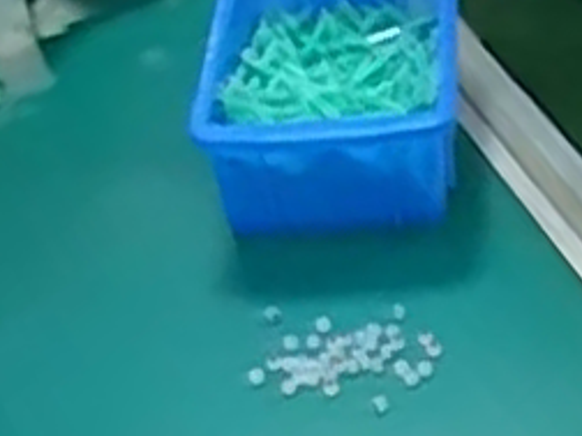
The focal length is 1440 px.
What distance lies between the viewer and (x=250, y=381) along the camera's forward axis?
491 mm

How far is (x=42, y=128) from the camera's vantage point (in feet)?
2.120

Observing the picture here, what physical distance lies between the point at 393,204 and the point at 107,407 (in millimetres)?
134

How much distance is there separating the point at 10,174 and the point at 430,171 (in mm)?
184

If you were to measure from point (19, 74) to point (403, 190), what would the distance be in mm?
231

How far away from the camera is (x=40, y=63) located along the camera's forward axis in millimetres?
689

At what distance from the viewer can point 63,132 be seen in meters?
0.640

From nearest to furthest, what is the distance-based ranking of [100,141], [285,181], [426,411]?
[426,411] < [285,181] < [100,141]

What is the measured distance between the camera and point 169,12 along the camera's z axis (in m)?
0.708

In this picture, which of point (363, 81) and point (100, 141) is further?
point (100, 141)

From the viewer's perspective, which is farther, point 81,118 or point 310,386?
point 81,118

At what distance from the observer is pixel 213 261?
560mm

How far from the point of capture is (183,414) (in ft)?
1.575

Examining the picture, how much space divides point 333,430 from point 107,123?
230 millimetres

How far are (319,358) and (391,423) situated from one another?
3.9 centimetres

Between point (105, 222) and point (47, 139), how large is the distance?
0.073 m

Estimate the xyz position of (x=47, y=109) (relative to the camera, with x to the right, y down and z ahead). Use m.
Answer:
(-0.109, -0.049, 0.658)

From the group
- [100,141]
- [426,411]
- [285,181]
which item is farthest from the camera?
[100,141]

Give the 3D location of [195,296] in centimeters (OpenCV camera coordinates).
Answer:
(-3.6, 2.9, 53.7)

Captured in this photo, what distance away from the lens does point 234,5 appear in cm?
60.8

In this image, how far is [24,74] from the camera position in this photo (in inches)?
26.97

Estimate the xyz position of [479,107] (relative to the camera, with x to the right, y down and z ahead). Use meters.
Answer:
(0.079, -0.047, 0.603)
